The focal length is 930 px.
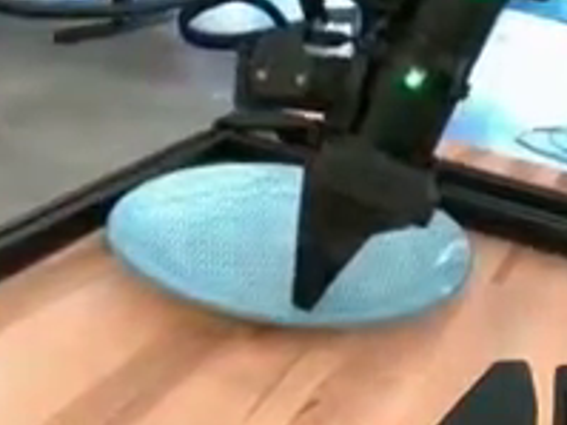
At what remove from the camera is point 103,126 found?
302.4cm

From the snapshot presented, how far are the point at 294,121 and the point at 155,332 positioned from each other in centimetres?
29.7

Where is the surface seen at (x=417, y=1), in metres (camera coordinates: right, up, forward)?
(0.063, 0.099, 0.433)

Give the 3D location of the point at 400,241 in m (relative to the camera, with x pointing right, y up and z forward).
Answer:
(0.077, -0.019, 0.597)

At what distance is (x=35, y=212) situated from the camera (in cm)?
57.0

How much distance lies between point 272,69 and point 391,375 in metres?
0.163

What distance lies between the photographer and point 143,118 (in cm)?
313.8

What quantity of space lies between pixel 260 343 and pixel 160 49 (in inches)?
136.54

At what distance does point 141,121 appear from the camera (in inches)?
122.51

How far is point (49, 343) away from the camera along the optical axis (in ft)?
1.553

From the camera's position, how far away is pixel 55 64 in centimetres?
354.6

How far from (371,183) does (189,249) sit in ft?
0.522

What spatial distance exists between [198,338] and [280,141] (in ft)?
0.889

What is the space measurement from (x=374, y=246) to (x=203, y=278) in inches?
4.50

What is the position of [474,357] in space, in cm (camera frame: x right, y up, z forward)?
(10.3, -7.8, 48.6)

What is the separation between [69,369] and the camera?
45.4 centimetres

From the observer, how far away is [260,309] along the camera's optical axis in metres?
0.506

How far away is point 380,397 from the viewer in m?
0.446
